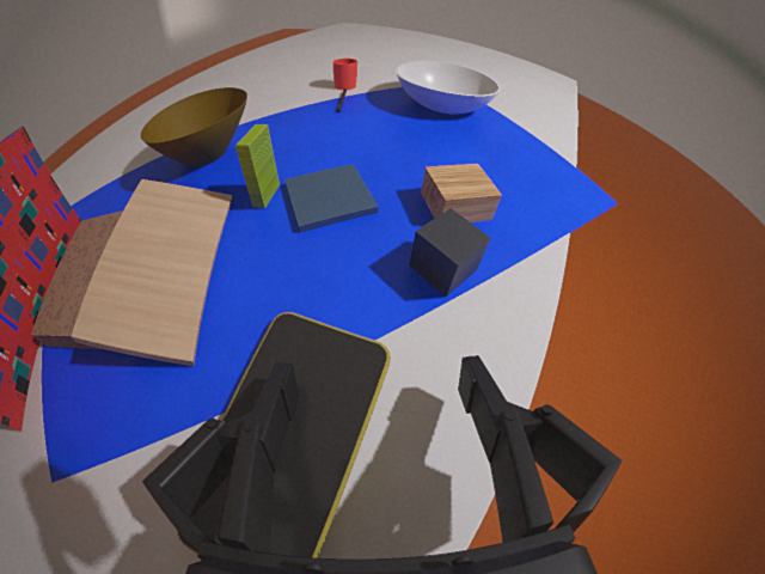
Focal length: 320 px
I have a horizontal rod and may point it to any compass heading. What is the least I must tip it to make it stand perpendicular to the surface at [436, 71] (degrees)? Around 29°.
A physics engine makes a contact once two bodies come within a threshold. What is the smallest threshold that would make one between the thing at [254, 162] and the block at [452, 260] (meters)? Around 0.117 m.
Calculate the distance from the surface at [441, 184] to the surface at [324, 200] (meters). Around 0.085 m.
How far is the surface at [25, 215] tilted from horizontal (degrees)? Around 90°.
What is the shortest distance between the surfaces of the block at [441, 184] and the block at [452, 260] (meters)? Around 0.014 m.
